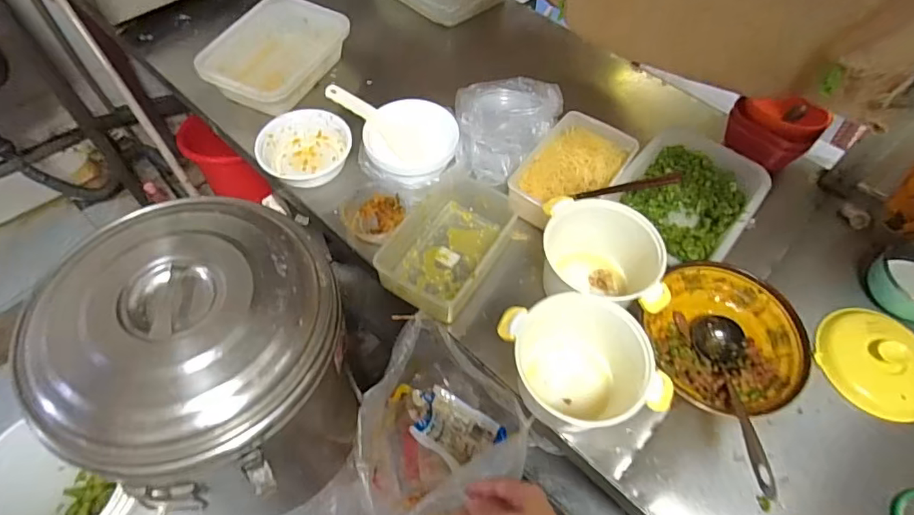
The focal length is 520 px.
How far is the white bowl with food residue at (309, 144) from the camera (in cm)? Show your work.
Endpoints: (253, 147), (352, 147)
Real size ≈ 18.4 cm
Apparent size = 352 − 253 = 99 px
Depth = focal length × real size / apparent size = 520 × 18.4 / 99 = 96.6 cm
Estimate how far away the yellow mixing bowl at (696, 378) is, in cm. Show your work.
Endpoints: (648, 336), (808, 336)
Real size ≈ 23.0 cm
Apparent size = 808 − 648 = 160 px
Depth = focal length × real size / apparent size = 520 × 23.0 / 160 = 74.8 cm
